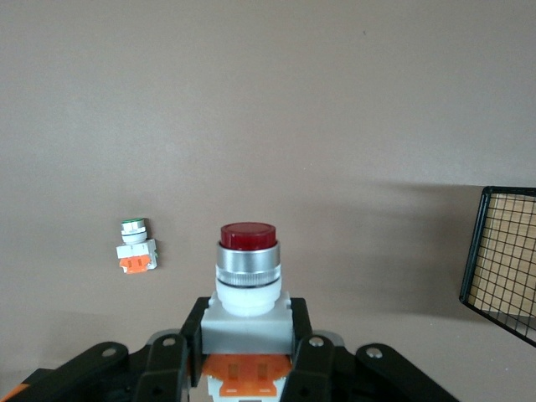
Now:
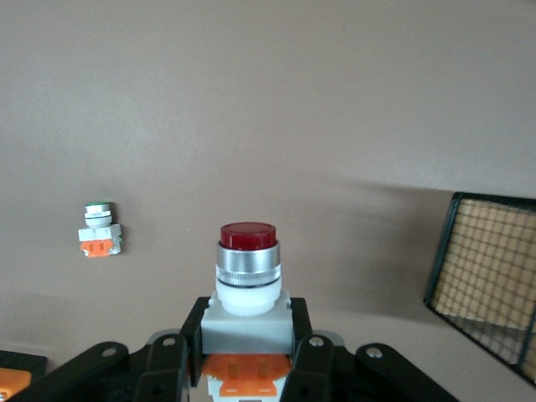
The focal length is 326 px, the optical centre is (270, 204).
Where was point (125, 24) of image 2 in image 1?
[150, 44]
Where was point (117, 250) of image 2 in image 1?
[154, 265]
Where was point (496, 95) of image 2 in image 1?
[521, 86]
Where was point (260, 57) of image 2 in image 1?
[282, 66]
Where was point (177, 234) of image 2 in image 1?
[211, 246]
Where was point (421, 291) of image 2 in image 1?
[457, 288]
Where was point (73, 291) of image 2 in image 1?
[112, 307]
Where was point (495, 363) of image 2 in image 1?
out of view
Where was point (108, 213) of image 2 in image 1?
[143, 229]
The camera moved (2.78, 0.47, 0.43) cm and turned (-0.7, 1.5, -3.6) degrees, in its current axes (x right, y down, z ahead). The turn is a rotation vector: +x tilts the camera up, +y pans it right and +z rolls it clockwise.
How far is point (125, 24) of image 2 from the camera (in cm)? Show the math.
Same point in image 1: (150, 44)
Lens distortion: small
Without the rotation = (150, 44) rotated by (0.7, -1.5, 3.6) degrees = (150, 30)
Shift in x = 150 − 125 = 25 px
Pixels from centre = 150 − 270 = -120 px
Depth = (focal length × move right − pixels from centre × move ahead) / shift = (326 × 2.78 − (-120) × 0.43) / 25 = (906.28 − (-51.6)) / 25 = 957.88 / 25 = 38.3 cm
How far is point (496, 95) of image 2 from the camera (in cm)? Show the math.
Same point in image 1: (521, 86)
Lens distortion: small
Without the rotation = (521, 86) rotated by (0.7, -1.5, 3.6) degrees = (516, 99)
Shift in x = 516 − 496 = 20 px
Pixels from centre = 516 − 270 = 246 px
Depth = (focal length × move right − pixels from centre × move ahead) / shift = (326 × 2.78 − 246 × 0.43) / 20 = (906.28 − 105.78) / 20 = 800.5 / 20 = 40.0 cm
